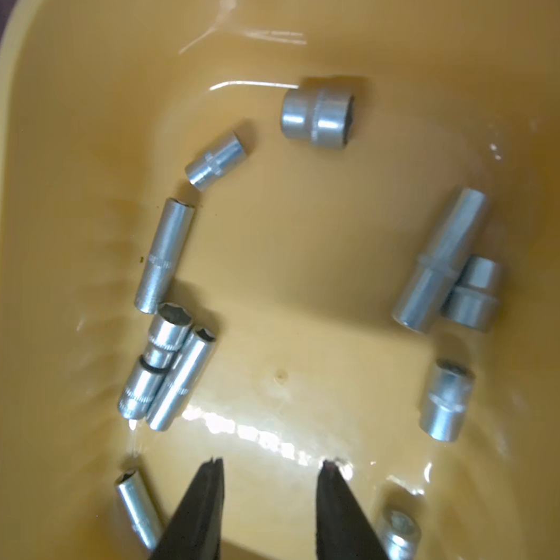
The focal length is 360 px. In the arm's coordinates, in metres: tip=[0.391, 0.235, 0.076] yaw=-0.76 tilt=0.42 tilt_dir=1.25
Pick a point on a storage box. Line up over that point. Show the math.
Storage box: at (23, 294)
Where the gripper would land: (294, 394)
Error right in the image ≈ -0.080 m
Error up in the image ≈ 0.044 m
Image right, in the arm's axes = (cos(yaw), sin(yaw)) = (cos(-0.76), sin(-0.76)) = (0.725, -0.689)
Image up, in the arm's axes = (-sin(yaw), cos(yaw)) = (0.689, 0.725)
Move = error right * image right + error up * image up = -0.080 * (0.725, -0.689) + 0.044 * (0.689, 0.725) = (-0.028, 0.087) m
Target = tip + move = (0.391, 0.235) + (-0.028, 0.087) = (0.363, 0.322) m
Distance to move = sqrt((-0.028)^2 + 0.087^2) = 0.091 m
Lined up to begin with (within 0.02 m)? 0.091 >= 0.02, so no
